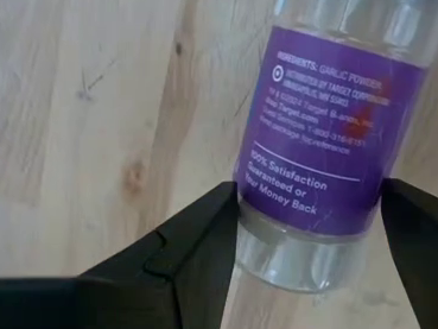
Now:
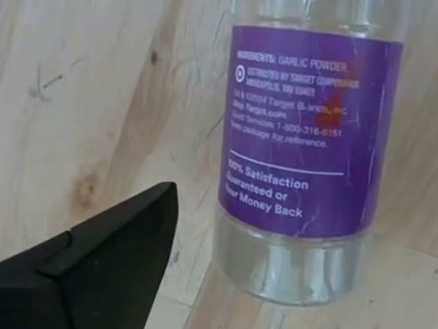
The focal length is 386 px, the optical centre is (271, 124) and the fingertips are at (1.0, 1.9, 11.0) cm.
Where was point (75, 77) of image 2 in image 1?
[113, 76]
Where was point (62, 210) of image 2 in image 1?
[116, 198]
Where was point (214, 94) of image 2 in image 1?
[236, 75]
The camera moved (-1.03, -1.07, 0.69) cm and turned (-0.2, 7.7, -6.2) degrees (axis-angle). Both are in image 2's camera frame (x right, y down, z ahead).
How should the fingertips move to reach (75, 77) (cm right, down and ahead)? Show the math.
Match in image 1: (113, 76)
Lens distortion: small
With the camera's turn undone = (113, 76) rotated by (0.2, -7.7, 6.2) degrees = (55, 51)
Parallax in y = 51 - 77 = -26 px
Pixels from centre = 51 - 124 = -73 px
Depth = (focal length * move down - pixels from centre * move ahead) / parallax = (386 * (-1.07) - (-73) * 0.69) / (-26) = (-413.02 - (-50.37)) / (-26) = -362.65 / (-26) = 13.9 cm
Right of the camera = (x - centre x) * depth / focal length = (75 - 271) * 13.9 / 386 = -7.1 cm
Down from the camera = (y - centre y) * depth / focal length = (77 - 124) * 13.9 / 386 = -1.7 cm
From the fingertips = (right, down, depth) - fingertips = (-7.1, -1.7, 13.9) - (1.0, 1.9, 11.0) = (-8.1, -3.6, 2.9) cm
Is that point where the fingertips would close? no
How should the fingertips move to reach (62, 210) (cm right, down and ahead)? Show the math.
Match in image 1: (116, 198)
Lens distortion: small
With the camera's turn undone = (116, 198) rotated by (0.2, -7.7, 6.2) degrees = (44, 180)
Parallax in y = 180 - 210 = -30 px
Pixels from centre = 180 - 124 = 56 px
Depth = (focal length * move down - pixels from centre * move ahead) / parallax = (386 * (-1.07) - 56 * 0.69) / (-30) = (-413.02 - 38.64) / (-30) = -451.66 / (-30) = 15.1 cm
Right of the camera = (x - centre x) * depth / focal length = (62 - 271) * 15.1 / 386 = -8.2 cm
Down from the camera = (y - centre y) * depth / focal length = (210 - 124) * 15.1 / 386 = 3.4 cm
From the fingertips = (right, down, depth) - fingertips = (-8.2, 3.4, 15.1) - (1.0, 1.9, 11.0) = (-9.2, 1.5, 4.1) cm
Is that point where the fingertips would close? no
